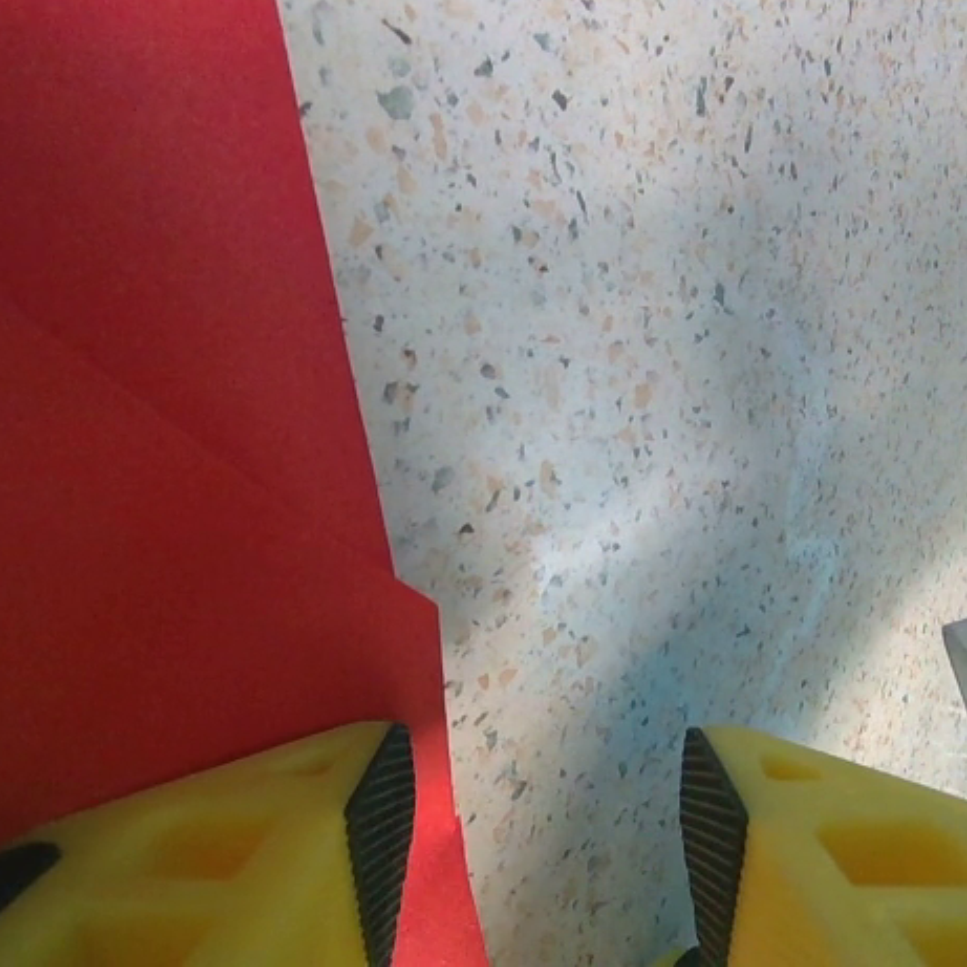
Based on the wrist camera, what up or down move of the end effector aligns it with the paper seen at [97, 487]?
1.6 inches up relative to the gripper axis.

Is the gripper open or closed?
The gripper is open.

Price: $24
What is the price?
It is $24.

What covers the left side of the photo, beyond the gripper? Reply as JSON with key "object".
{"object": "folded sheet, like paper or cloth"}

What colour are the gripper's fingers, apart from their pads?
The gripper's fingers are yellow.

